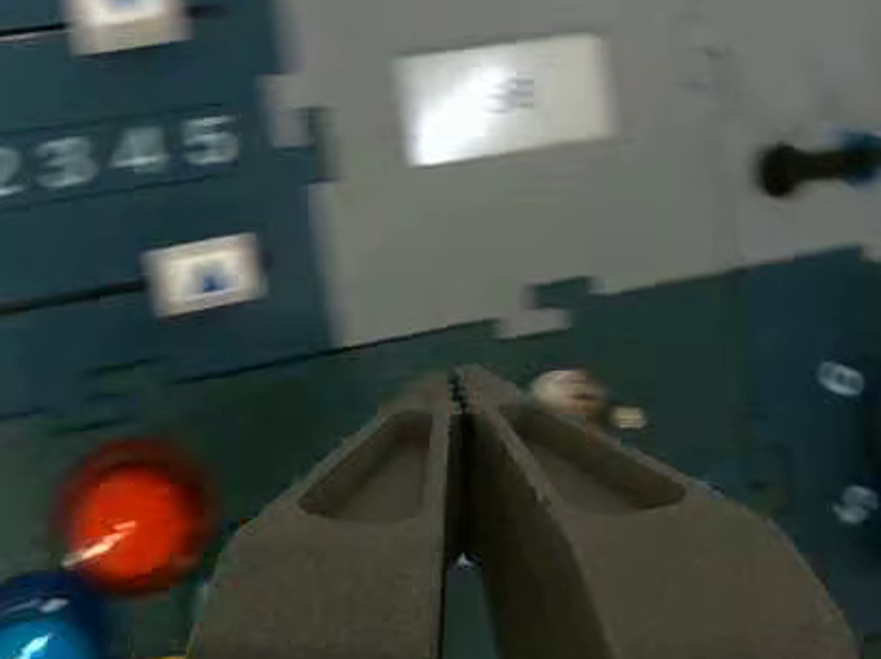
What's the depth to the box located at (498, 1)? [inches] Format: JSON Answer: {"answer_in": 8.4}
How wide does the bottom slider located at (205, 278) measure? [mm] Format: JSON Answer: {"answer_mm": 15}
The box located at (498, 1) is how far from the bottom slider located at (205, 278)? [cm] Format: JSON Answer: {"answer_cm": 9.0}
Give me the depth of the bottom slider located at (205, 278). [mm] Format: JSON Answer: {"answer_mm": 197}
